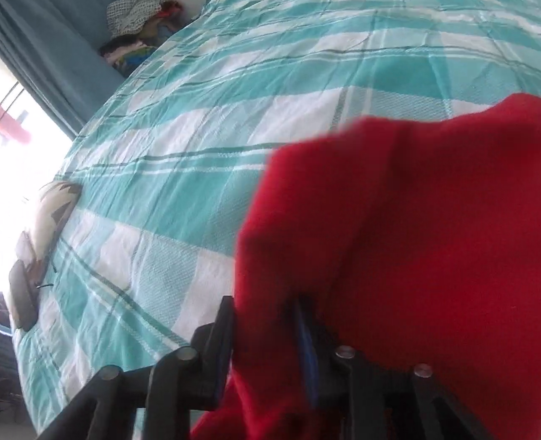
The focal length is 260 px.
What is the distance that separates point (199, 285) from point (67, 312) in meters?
0.268

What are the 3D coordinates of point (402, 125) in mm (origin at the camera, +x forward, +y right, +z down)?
(130, 77, -56)

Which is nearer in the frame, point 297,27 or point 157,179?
point 157,179

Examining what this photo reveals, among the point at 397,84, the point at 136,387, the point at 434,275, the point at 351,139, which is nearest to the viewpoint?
the point at 136,387

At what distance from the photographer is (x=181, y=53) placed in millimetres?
617

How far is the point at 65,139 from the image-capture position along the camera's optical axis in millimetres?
1357

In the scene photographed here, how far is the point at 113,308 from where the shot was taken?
0.726 feet

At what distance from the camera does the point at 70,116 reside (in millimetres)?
1231

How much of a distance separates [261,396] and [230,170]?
17.3 centimetres

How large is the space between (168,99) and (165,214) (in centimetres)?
28.8

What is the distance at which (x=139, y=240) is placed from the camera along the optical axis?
244 mm

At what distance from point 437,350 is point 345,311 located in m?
0.050

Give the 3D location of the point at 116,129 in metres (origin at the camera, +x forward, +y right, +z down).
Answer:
(0.514, -0.365, -0.224)

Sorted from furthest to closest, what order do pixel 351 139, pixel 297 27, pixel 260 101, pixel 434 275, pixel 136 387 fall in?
pixel 297 27 > pixel 260 101 > pixel 351 139 > pixel 434 275 > pixel 136 387

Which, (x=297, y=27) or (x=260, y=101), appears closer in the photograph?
(x=260, y=101)

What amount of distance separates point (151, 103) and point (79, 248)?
320mm

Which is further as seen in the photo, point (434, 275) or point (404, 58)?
point (404, 58)

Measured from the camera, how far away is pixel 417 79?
0.582 ft

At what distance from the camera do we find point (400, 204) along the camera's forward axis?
12.4cm

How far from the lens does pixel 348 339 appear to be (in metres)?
0.110

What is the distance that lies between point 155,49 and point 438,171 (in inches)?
80.57

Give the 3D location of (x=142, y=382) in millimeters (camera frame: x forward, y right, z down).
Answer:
(61, -40, 50)

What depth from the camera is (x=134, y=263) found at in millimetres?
235
